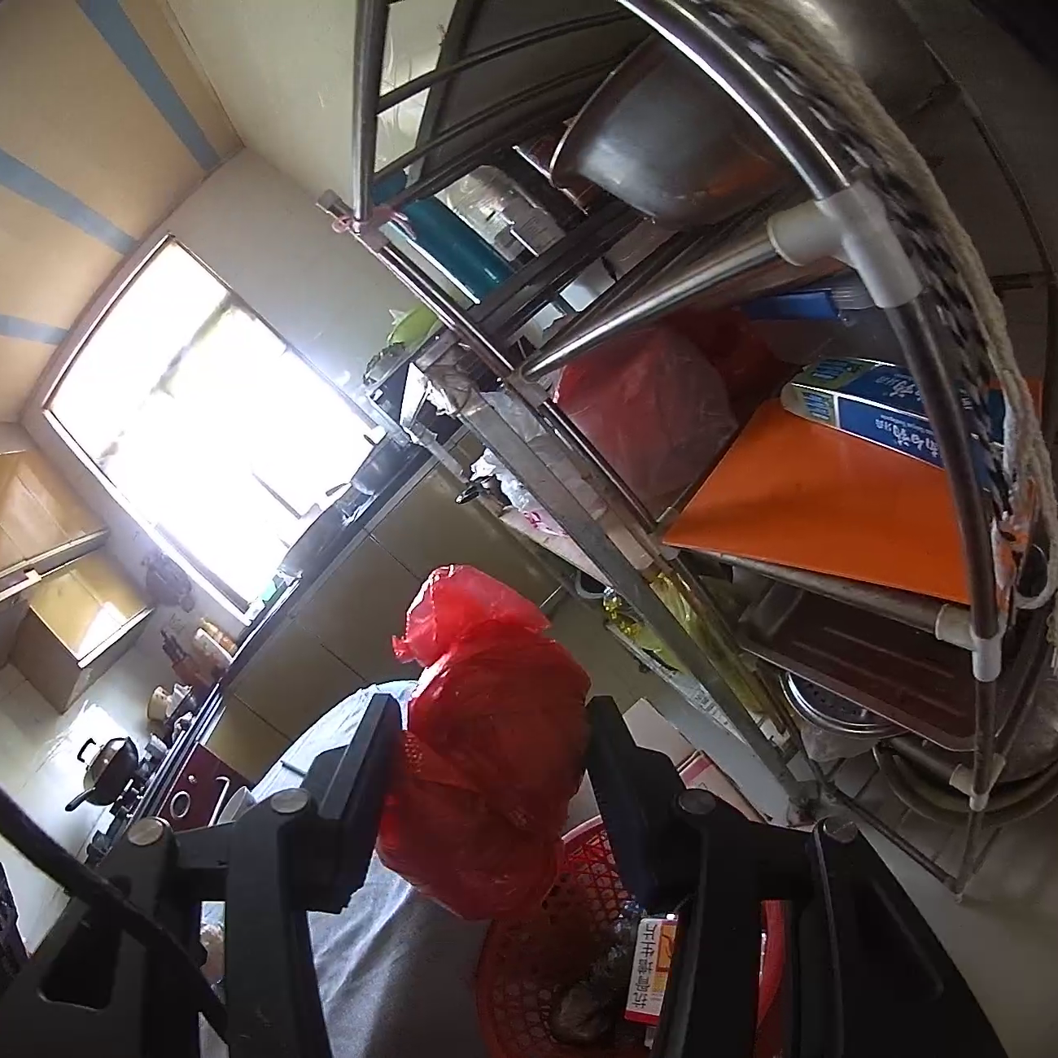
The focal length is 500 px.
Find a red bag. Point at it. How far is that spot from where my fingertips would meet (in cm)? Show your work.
Where the fingertips would meet: pixel (488, 712), depth ~ 12.9 cm
Red bag: pixel (492, 747), depth ~ 9.6 cm
Ahead = object depth - fingertip depth = 9.6 - 12.9 = -3.3 cm
Right of the fingertips ~ 0.1 cm
Down from the fingertips ~ -0.2 cm
Total distance = sqrt(ahead**2 + right**2 + down**2) = sqrt((-3.3)**2 + 0.1**2 + (-0.2)**2) = 3.3 cm
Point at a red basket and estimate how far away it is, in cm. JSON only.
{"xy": [542, 953], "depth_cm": 34.0}
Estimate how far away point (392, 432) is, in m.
1.973
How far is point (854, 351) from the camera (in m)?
0.297
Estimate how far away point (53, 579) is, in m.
1.569
